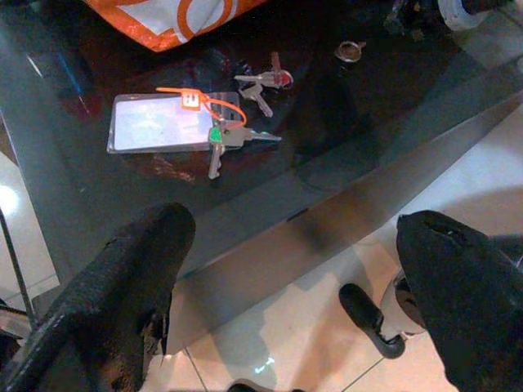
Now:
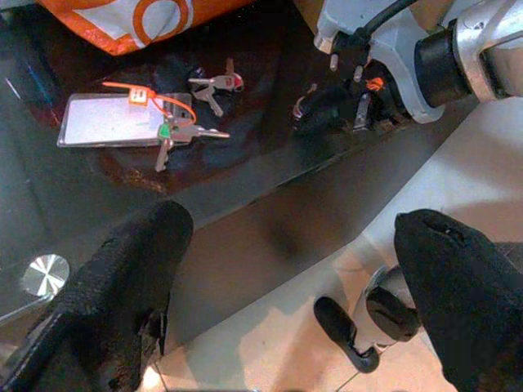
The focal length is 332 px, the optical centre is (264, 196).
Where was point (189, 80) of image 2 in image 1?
[235, 77]
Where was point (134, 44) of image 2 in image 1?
[176, 39]
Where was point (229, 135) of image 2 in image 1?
[281, 138]
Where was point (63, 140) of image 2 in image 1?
[113, 146]
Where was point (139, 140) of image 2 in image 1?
[189, 145]
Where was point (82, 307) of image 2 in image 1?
on the gripper
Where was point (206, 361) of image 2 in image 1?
[234, 345]
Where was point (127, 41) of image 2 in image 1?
[170, 36]
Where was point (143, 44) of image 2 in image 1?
[185, 39]
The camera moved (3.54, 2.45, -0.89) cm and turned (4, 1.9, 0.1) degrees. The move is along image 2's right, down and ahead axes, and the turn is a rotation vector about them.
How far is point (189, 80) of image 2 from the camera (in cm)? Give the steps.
In image 1: (235, 77)
Lens distortion: small
Corrected for the turn = (235, 77) rotated by (-4, -1.9, -0.1) degrees = (224, 102)
Shift in x = 224 - 189 = 35 px
Pixels from centre = 224 - 264 = -40 px
Depth = (focal length × move right - pixels from centre × move ahead) / shift = (332 × 3.54 - (-40) × (-0.89)) / 35 = (1175.28 - 35.6) / 35 = 1139.68 / 35 = 32.6 cm
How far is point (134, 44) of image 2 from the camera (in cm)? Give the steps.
In image 1: (176, 39)
Lens distortion: small
Corrected for the turn = (176, 39) rotated by (-4, -1.9, -0.1) degrees = (167, 65)
Shift in x = 167 - 134 = 33 px
Pixels from centre = 167 - 264 = -97 px
Depth = (focal length × move right - pixels from centre × move ahead) / shift = (332 × 3.54 - (-97) × (-0.89)) / 33 = (1175.28 - 86.33) / 33 = 1088.95 / 33 = 33.0 cm
